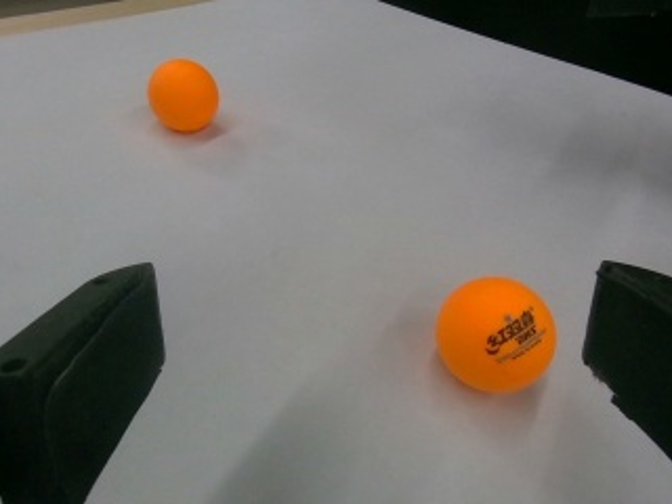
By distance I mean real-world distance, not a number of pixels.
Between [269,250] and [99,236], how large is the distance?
0.076 m

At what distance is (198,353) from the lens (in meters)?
0.165

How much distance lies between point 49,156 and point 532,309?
0.242 metres

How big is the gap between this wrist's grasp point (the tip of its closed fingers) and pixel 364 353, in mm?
70

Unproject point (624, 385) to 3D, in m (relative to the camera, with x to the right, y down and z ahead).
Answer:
(0.051, 0.024, 0.082)

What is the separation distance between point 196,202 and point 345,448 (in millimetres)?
139

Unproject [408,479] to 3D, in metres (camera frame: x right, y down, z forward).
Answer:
(0.023, 0.072, 0.144)

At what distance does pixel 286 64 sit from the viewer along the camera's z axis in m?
0.365

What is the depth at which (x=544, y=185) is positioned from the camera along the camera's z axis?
0.285m

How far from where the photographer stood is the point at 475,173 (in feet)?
0.932

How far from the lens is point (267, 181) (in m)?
0.247

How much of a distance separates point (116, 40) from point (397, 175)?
0.254 m

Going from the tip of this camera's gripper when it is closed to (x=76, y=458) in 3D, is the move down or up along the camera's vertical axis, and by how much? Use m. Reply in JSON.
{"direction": "down", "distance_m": 0.021}

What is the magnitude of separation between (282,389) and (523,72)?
15.53 inches

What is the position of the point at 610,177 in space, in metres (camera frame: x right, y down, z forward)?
(0.182, -0.050, 0.306)

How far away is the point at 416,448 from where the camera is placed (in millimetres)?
151

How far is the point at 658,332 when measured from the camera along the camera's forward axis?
0.245 ft

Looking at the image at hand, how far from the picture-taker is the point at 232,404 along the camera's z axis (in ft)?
0.502

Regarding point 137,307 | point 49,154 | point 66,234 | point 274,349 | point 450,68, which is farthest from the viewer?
point 450,68

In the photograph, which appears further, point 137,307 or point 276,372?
point 276,372

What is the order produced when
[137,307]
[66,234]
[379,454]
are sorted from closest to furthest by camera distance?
1. [137,307]
2. [379,454]
3. [66,234]

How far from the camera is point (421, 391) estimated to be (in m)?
0.167

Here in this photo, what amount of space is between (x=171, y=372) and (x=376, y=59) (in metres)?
0.331

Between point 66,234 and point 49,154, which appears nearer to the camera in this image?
point 66,234

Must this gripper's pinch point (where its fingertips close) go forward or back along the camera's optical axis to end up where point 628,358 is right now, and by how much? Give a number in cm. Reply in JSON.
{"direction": "back", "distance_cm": 3.3}

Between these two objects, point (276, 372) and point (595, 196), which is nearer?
point (276, 372)

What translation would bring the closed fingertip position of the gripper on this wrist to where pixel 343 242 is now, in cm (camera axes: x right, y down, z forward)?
(-0.4, -1.2, 10.7)
